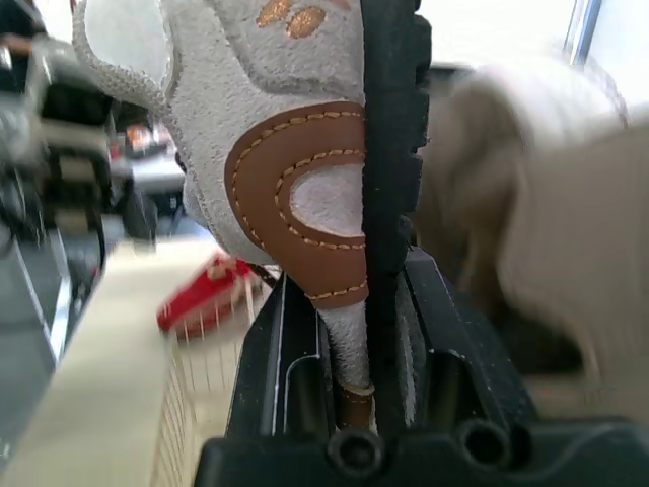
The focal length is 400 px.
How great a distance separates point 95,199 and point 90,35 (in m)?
0.230

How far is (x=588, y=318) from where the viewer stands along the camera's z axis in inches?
3.04

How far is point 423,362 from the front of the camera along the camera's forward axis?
0.063m

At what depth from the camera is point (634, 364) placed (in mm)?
79

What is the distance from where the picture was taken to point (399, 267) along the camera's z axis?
76mm

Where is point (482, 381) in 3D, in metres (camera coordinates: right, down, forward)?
(0.023, 0.020, 0.058)

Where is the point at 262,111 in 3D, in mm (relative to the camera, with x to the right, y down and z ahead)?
(-9, -20, 59)

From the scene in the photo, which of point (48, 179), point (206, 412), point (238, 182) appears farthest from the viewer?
point (206, 412)

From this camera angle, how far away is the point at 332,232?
0.063 m

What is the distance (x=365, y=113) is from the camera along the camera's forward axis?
6.4 centimetres

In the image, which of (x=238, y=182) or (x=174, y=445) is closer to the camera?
(x=238, y=182)

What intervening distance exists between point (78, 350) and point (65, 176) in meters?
0.276

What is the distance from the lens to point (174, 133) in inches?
2.42

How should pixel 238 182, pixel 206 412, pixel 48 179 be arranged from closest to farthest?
pixel 238 182
pixel 48 179
pixel 206 412

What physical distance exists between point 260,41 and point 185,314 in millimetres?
446

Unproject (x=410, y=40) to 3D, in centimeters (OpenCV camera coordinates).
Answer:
(1.3, -3.2, 6.3)

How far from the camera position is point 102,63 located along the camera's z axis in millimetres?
60

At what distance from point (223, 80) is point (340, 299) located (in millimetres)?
39

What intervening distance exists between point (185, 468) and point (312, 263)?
12.87 inches

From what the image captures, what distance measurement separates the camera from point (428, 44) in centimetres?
6.6

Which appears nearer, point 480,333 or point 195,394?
point 480,333

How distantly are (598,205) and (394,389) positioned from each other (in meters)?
0.052

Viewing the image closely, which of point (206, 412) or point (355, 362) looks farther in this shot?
point (206, 412)
